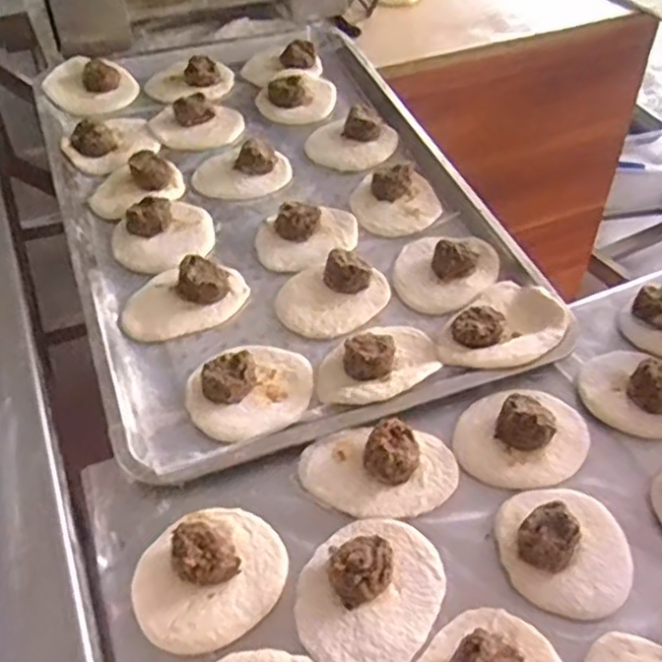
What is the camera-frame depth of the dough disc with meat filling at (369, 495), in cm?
49.9
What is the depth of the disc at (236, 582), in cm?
44.6
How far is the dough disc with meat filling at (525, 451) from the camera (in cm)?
52.3
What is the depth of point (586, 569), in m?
0.443
